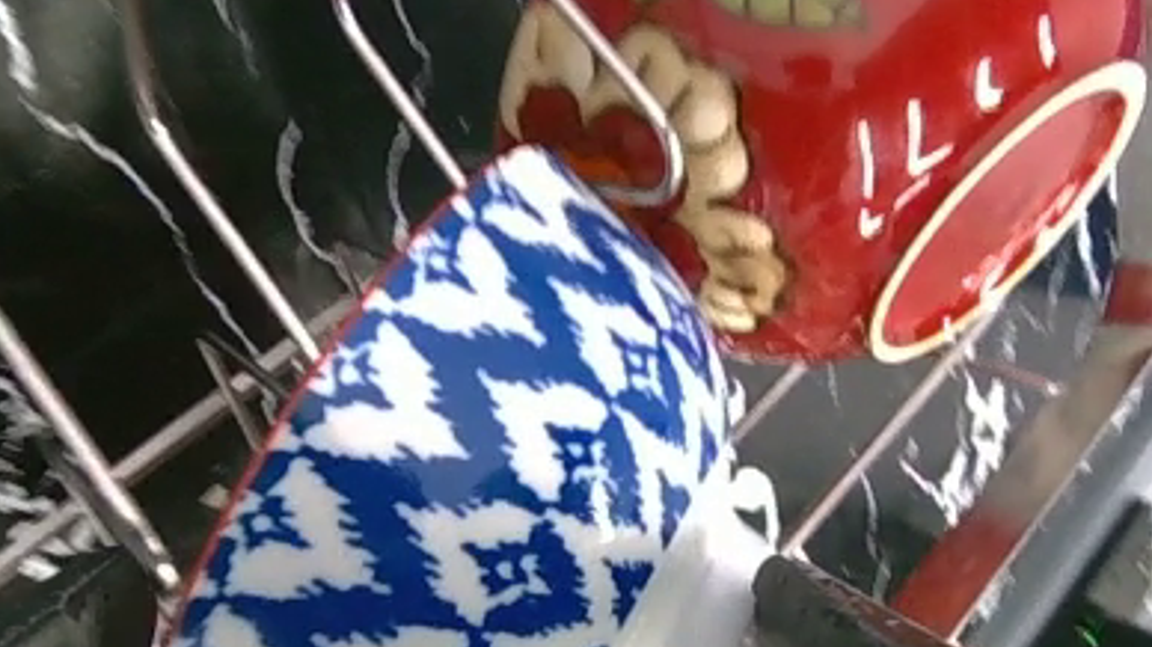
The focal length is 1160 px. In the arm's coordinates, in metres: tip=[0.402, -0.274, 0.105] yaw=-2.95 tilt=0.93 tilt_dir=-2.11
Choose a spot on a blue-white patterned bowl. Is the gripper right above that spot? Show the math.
Blue-white patterned bowl: pixel (446, 529)
Going straight down, the gripper lands at: (446, 573)
Error right in the picture ≈ -0.016 m
Error up in the picture ≈ 0.014 m
Picture right, in the arm's axes = (cos(yaw), sin(yaw)) = (cos(-2.95), sin(-2.95)) = (-0.982, -0.190)
Picture up, in the arm's axes = (-sin(yaw), cos(yaw)) = (0.190, -0.982)
Move = error right * picture right + error up * picture up = -0.016 * (-0.982, -0.190) + 0.014 * (0.190, -0.982) = (0.018, -0.011) m
New position = tip + move = (0.402, -0.274) + (0.018, -0.011) = (0.420, -0.285) m
Distance to move = sqrt(0.018^2 + (-0.011)^2) = 0.021 m
Lined up (within 0.02 m)? 0.021 >= 0.02, so no
